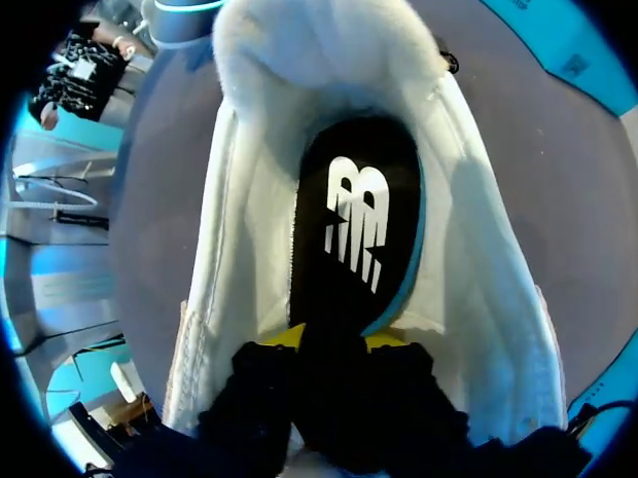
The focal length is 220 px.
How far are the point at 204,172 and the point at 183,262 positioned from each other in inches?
3.20

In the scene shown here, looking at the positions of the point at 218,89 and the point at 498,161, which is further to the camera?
the point at 218,89

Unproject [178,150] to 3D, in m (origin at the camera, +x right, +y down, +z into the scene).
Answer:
(-0.147, -0.092, 0.177)

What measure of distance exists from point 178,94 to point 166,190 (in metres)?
0.143

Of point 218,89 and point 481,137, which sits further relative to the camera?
point 218,89

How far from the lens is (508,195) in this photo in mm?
102

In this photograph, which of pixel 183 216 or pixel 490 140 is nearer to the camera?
pixel 490 140

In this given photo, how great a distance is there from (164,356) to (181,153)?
22.7cm

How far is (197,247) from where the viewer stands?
162 mm

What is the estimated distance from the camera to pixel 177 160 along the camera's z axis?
0.176 m

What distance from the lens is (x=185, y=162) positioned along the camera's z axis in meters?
0.172

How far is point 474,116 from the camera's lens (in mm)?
109

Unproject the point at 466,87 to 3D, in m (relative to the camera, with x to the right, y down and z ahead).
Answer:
(0.113, -0.122, 0.109)

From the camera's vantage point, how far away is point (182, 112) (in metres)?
0.182

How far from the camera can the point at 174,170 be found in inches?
6.93

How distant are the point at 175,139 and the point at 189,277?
149 millimetres

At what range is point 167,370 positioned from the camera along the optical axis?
18.0 cm

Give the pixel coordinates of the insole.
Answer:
[354,218]
